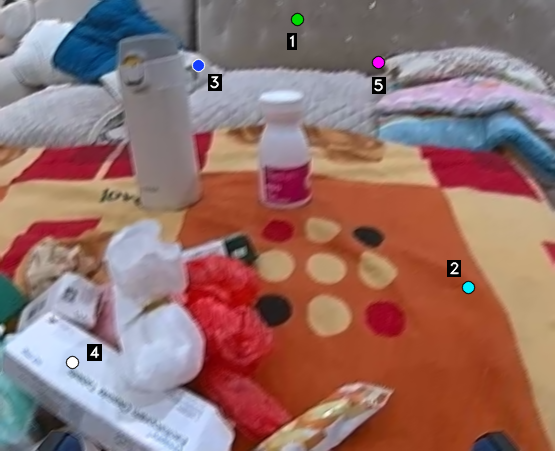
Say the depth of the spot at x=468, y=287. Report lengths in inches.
Its depth is about 12.5 inches.
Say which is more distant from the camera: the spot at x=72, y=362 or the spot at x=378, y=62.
The spot at x=378, y=62 is farther.
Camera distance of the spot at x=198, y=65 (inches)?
Its depth is about 53.0 inches.
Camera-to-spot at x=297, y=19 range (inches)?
Depth: 58.7 inches.
